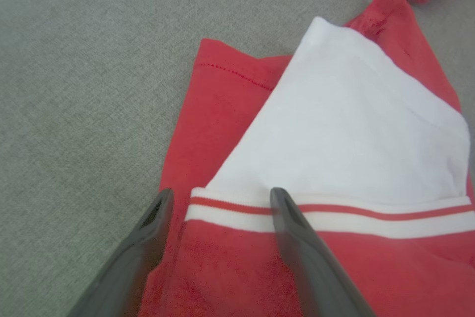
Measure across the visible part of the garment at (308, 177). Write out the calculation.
Physical size ≈ 17.6 cm
Endpoints: (162, 177), (466, 177)
Size in pixels = 466 - 162 = 304 px
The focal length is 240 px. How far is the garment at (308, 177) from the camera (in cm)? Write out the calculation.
Depth = focal length × physical size / size in pixels = 240 × 17.6 / 304 = 13.9 cm
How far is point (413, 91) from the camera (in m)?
0.144
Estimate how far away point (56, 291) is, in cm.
11.7
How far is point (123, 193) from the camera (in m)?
0.133
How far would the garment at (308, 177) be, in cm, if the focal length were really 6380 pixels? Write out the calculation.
Depth = focal length × physical size / size in pixels = 6380 × 17.6 / 304 = 369.4 cm
